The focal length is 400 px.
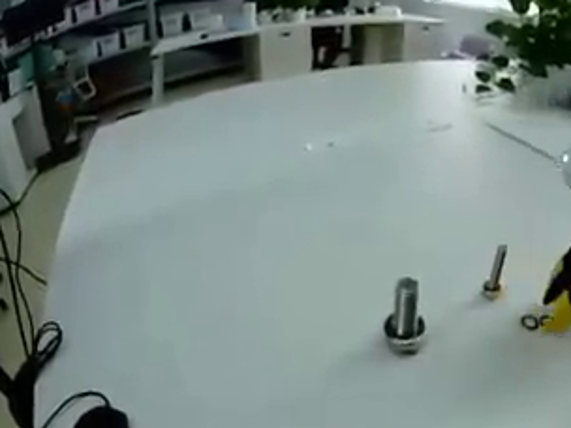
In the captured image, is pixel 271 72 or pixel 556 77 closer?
pixel 556 77

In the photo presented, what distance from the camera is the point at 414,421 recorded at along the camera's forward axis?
0.832ft

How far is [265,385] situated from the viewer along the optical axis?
30.5 cm

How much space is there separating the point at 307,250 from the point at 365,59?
3.762 metres

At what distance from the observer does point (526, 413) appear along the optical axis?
233 millimetres

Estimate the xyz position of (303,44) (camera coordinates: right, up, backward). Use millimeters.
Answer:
(58, 1349, -2992)

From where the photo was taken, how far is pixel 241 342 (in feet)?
1.148

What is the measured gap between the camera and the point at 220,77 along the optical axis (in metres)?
4.905

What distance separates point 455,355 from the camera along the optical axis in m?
0.295

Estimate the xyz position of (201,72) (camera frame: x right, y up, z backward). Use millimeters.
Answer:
(-1243, 1928, -5180)

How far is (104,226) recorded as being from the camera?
1.901 feet

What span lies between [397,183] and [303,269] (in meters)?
0.218

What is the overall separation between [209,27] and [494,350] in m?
3.598

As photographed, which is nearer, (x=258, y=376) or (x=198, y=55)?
(x=258, y=376)

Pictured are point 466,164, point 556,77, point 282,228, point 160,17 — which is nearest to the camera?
point 282,228

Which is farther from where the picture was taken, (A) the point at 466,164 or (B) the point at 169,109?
(B) the point at 169,109

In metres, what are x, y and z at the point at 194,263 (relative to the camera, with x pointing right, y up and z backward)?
(-0.109, -0.054, -0.459)

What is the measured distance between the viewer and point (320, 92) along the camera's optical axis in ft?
3.277

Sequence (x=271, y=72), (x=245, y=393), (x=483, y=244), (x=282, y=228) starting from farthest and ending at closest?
(x=271, y=72), (x=282, y=228), (x=483, y=244), (x=245, y=393)

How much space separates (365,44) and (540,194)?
11.977 ft

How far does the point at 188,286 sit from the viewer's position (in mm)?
429

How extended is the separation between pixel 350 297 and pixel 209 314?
14.2cm

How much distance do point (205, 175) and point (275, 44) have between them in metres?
2.635
